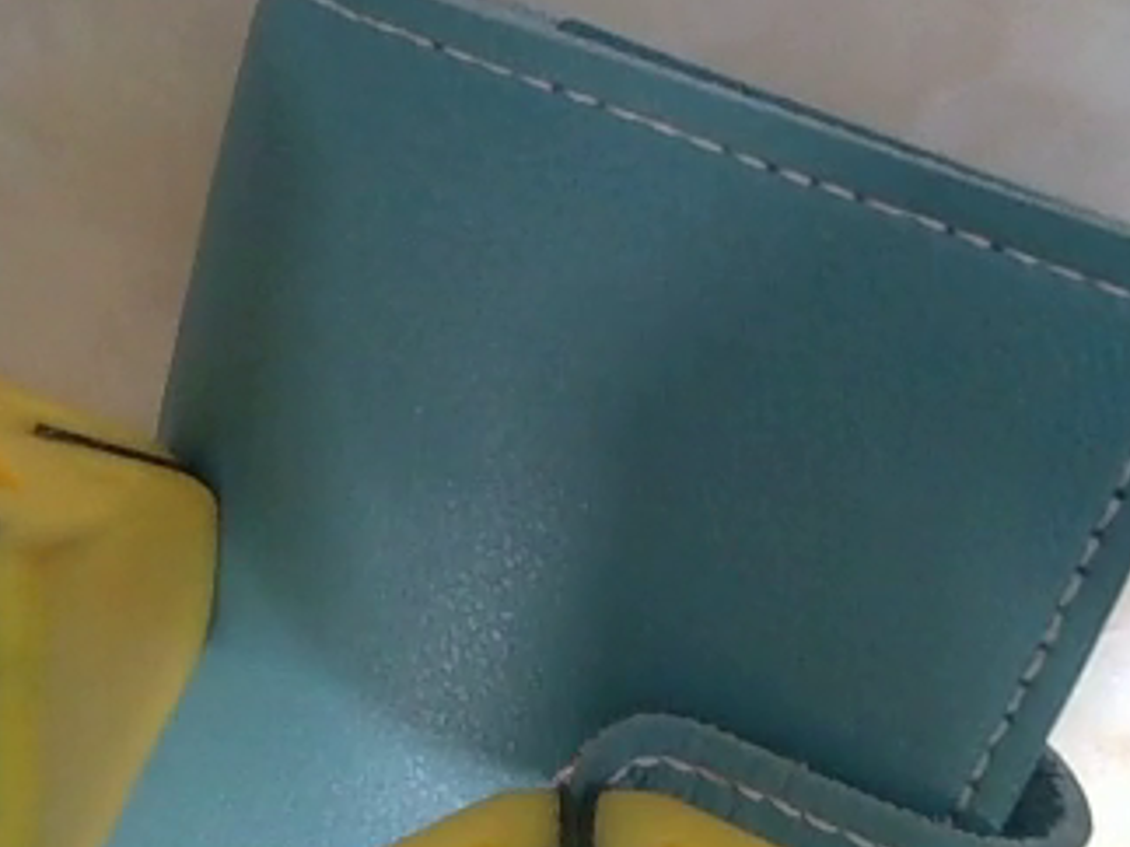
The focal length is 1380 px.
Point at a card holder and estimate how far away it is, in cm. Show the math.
Pixel: (659, 428)
Edge pixels: (202, 474), (1066, 696)
Size in the image = sqrt((1066 - 202)^2 + (696 - 474)^2) = 892 px
True size: about 6.8 cm
Distance = focal length * true size / size in the image = 1380 * 6.8 / 892 = 10.5 cm
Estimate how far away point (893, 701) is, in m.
0.10
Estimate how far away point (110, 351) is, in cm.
12.5
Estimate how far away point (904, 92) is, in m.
0.11
